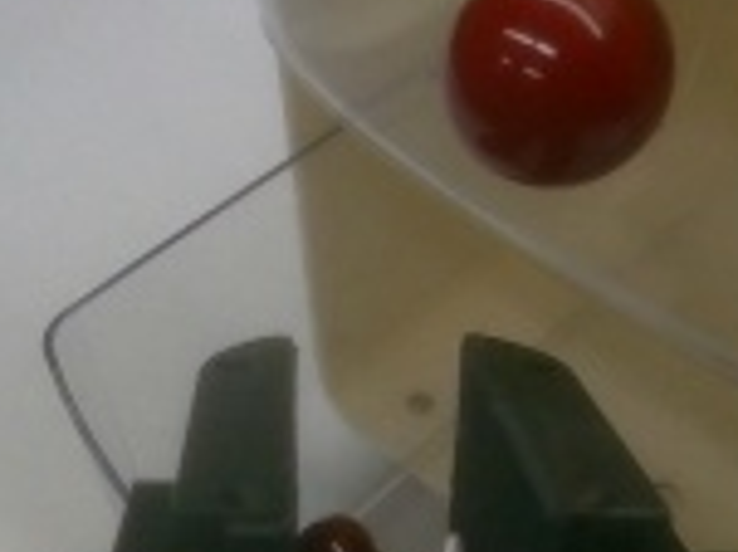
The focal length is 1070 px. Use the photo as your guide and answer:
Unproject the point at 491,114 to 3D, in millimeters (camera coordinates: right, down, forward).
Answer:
(9, -12, 83)

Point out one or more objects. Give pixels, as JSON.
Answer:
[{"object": "lowest clear drawer", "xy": [90, 373]}]

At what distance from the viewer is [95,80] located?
12.66 inches

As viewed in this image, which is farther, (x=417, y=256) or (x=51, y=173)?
(x=51, y=173)

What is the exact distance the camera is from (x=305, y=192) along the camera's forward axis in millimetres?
172

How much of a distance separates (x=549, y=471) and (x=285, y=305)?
18.1 centimetres

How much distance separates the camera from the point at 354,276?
0.194 meters

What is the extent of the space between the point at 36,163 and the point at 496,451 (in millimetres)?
238

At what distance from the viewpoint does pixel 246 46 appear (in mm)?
329

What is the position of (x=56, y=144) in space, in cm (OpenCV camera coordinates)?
(-9.0, -3.8, 30.1)

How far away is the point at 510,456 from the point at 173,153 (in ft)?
0.751

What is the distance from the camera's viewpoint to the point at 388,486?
0.219m

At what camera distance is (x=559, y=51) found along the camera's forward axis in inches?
3.14

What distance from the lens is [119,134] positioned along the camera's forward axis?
11.92 inches

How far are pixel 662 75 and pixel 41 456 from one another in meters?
0.182

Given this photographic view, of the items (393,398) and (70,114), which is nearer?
(393,398)

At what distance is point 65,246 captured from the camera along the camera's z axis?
10.74 inches
